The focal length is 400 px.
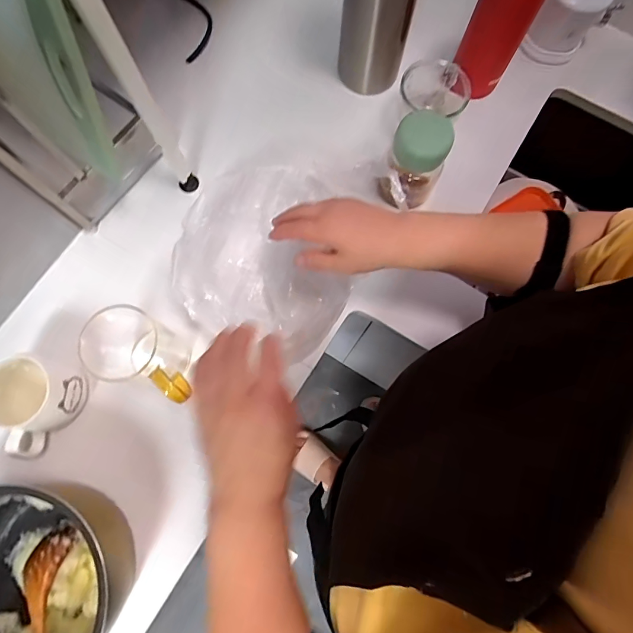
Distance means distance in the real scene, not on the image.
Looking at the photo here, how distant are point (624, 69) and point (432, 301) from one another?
558 mm

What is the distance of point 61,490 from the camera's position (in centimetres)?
47.0

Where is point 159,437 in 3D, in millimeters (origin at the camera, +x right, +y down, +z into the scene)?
(-198, 152, 505)

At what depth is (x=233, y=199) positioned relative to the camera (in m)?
0.508

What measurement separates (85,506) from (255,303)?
0.313m

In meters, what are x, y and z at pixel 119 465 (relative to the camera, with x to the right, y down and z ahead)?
(-0.241, 0.182, 0.489)

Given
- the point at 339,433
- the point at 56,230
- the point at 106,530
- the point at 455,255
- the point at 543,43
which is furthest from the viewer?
the point at 339,433

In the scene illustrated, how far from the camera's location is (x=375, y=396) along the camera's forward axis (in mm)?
1261

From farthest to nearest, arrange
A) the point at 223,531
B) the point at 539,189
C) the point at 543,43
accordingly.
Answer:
the point at 539,189 → the point at 543,43 → the point at 223,531

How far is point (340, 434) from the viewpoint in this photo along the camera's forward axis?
120.6 centimetres

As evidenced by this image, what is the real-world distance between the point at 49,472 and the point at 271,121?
54.3cm

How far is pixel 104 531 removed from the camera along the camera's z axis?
0.466 metres

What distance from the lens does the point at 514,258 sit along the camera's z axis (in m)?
0.382

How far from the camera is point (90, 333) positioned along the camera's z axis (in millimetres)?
486

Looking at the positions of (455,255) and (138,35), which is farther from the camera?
(138,35)

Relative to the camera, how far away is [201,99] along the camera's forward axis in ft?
1.956

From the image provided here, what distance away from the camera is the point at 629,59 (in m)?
0.656

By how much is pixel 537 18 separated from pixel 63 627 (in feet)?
3.094

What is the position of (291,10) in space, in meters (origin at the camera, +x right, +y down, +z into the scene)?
(-0.037, -0.453, 0.593)

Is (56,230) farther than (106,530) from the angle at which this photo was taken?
Yes

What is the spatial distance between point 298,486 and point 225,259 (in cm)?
91.5

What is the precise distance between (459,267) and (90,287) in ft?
1.533

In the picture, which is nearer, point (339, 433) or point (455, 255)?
point (455, 255)
